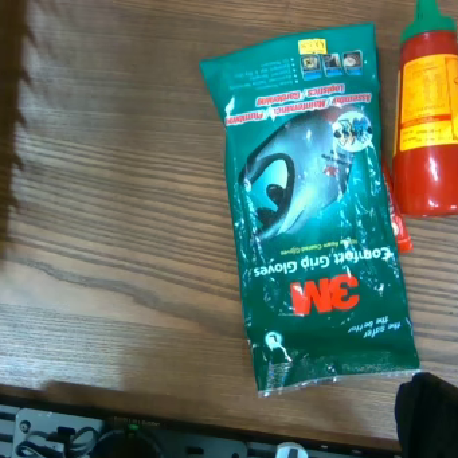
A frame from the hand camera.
Measured against the claw, the red bottle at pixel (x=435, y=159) lies right.
Lining the jaws up with the mint-green packet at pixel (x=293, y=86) requires a translation of 73 mm right and 32 mm up.
Looking down the gripper's axis, the fingertips are behind the mint-green packet by 288 mm.
Along the tool axis, the red bottle sits beyond the tool tip by 248 mm.
